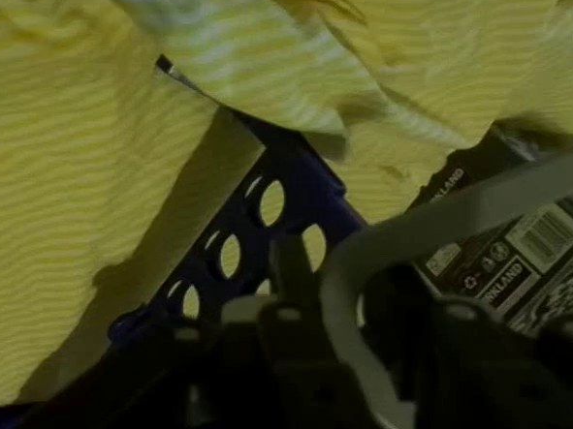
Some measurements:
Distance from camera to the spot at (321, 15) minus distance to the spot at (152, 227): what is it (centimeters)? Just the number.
-8.2
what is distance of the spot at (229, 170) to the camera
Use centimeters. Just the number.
35.3
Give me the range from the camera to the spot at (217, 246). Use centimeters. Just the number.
33.7
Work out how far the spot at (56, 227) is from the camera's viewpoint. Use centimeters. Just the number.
33.4
